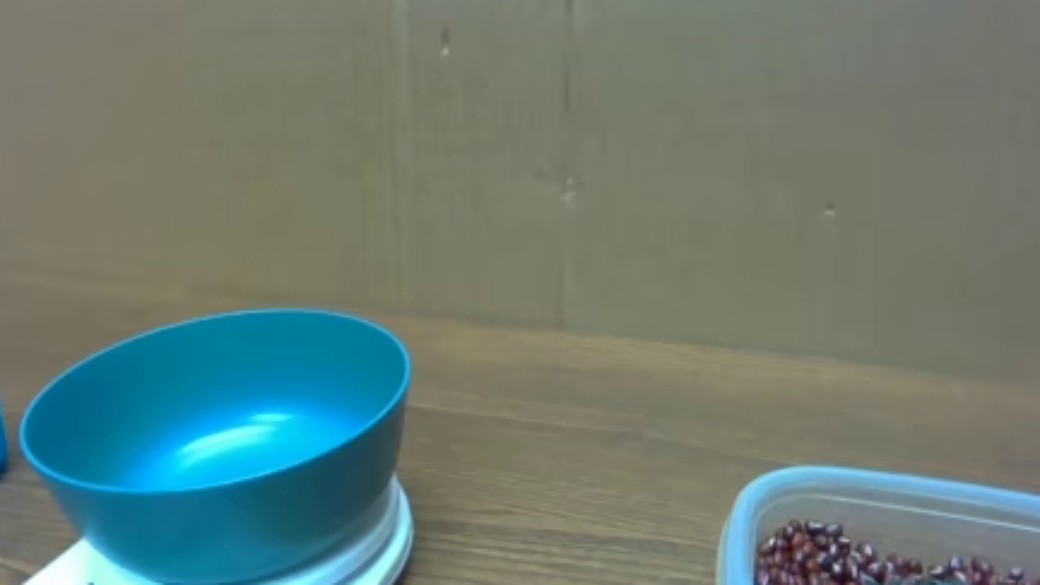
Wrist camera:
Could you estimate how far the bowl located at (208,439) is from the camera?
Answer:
About 41.9 cm
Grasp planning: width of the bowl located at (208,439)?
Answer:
About 13.6 cm
